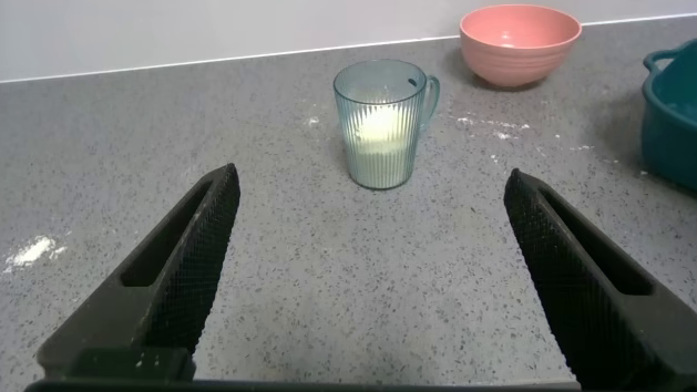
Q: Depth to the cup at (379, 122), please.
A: approximately 309 mm
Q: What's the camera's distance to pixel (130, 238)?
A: approximately 354 mm
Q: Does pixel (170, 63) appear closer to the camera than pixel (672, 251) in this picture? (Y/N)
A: N
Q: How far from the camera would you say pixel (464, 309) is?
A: approximately 278 mm
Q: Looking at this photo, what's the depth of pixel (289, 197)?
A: approximately 377 mm
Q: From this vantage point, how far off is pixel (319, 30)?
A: approximately 612 mm
